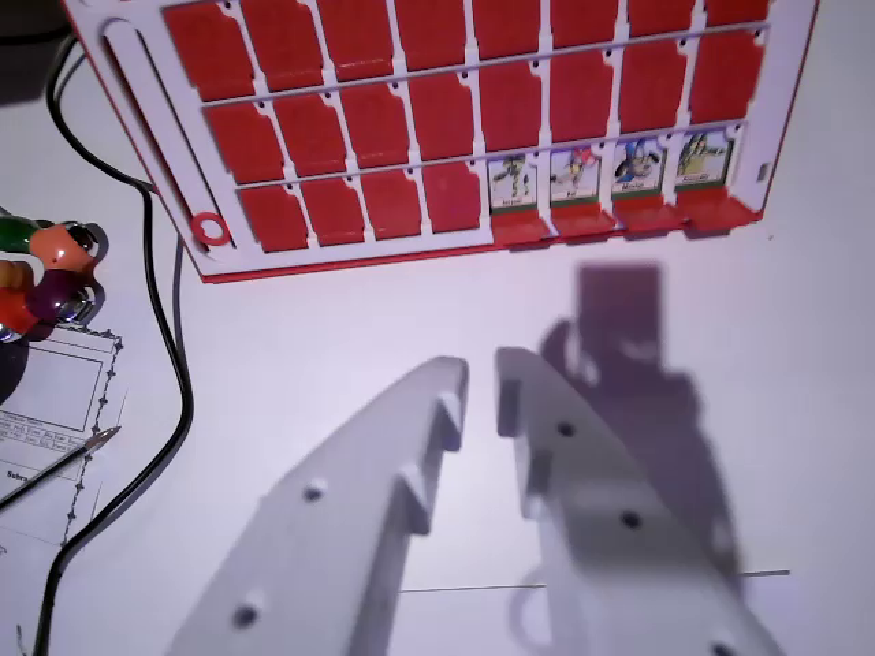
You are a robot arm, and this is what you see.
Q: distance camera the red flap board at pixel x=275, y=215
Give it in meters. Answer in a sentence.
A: The red flap board at pixel x=275, y=215 lies at roughly 0.248 m from the camera.
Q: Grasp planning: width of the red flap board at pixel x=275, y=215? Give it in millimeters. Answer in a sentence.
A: The red flap board at pixel x=275, y=215 measures 28 mm across.
